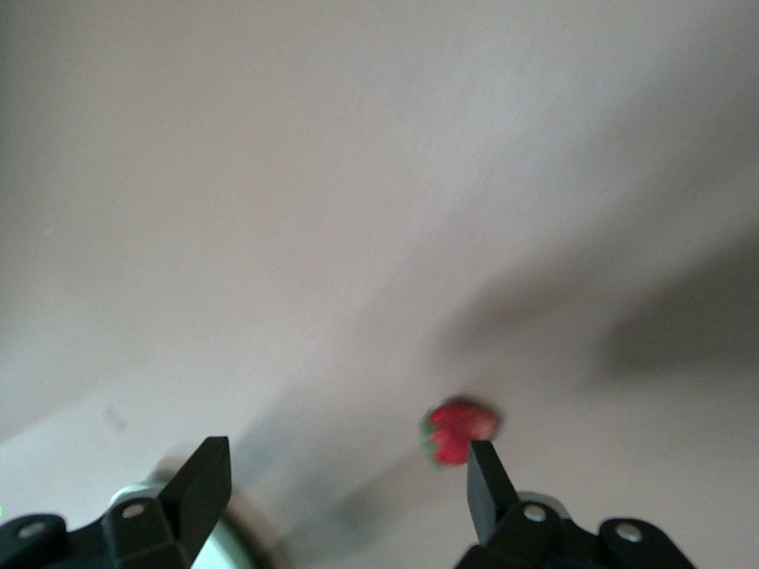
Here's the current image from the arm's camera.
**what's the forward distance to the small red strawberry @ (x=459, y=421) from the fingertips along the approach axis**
About 72 millimetres

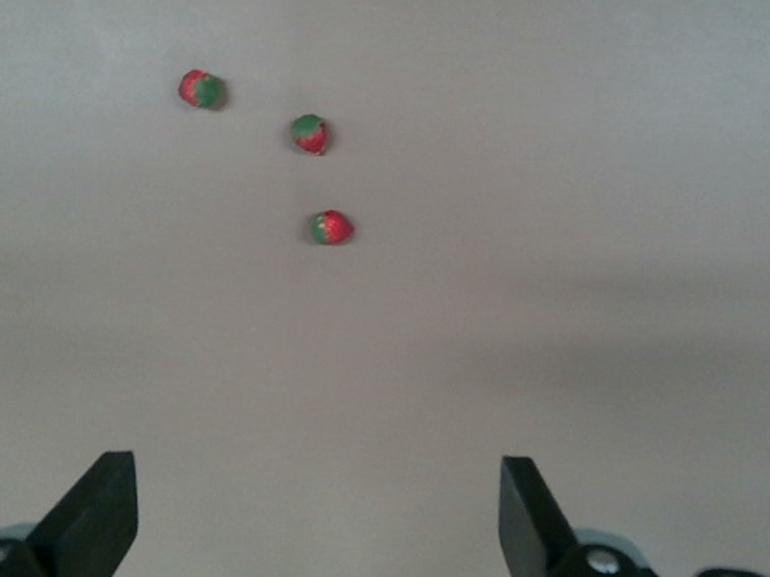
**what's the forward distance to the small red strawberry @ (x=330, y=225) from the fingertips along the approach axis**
About 397 millimetres

